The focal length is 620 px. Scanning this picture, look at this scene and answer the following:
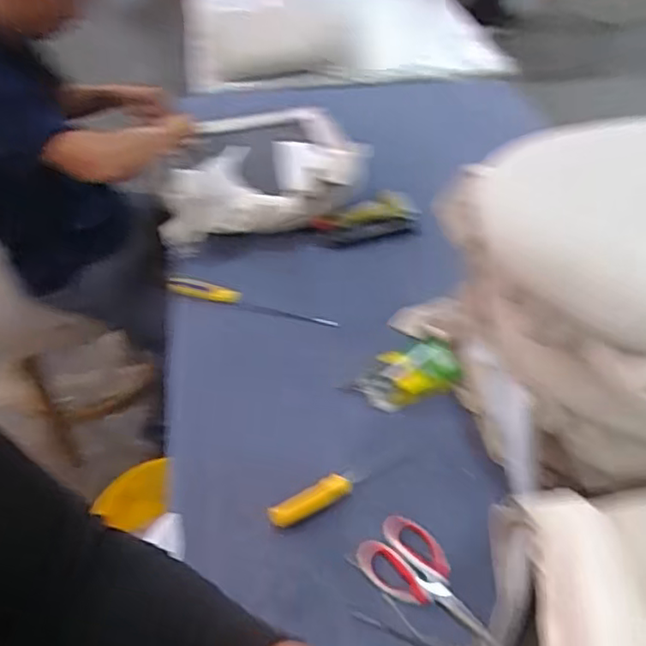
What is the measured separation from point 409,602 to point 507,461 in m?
0.258

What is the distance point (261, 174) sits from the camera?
4.354 feet

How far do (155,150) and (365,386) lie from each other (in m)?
0.724

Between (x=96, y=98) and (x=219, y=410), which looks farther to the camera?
(x=96, y=98)

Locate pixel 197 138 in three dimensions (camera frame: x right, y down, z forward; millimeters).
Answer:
(-276, -406, 1365)

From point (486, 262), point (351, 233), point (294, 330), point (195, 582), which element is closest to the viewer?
point (195, 582)

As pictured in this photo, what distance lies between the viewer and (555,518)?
0.521 m

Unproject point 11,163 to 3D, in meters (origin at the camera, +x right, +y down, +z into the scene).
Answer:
(-0.664, -0.341, 1.324)

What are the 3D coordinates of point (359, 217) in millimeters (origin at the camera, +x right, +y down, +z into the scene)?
(78, -227, 1330)

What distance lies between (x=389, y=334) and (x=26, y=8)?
2.981 ft

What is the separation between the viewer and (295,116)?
5.332 feet

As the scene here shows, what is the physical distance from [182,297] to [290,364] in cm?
26.7

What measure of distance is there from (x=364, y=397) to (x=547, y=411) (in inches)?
11.56

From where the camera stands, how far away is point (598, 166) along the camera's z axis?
0.896 meters

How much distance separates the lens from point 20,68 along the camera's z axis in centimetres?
121.2

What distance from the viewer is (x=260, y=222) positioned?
128.4 cm

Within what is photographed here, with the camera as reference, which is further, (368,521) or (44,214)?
(44,214)

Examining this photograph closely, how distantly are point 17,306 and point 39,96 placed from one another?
0.500m

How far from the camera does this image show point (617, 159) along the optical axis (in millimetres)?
889

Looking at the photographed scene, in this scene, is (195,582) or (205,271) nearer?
(195,582)

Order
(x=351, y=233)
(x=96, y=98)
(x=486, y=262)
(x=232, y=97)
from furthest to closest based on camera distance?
(x=232, y=97) > (x=96, y=98) > (x=351, y=233) > (x=486, y=262)

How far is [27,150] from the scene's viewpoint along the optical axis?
1.295m

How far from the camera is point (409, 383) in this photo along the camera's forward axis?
100.4 cm
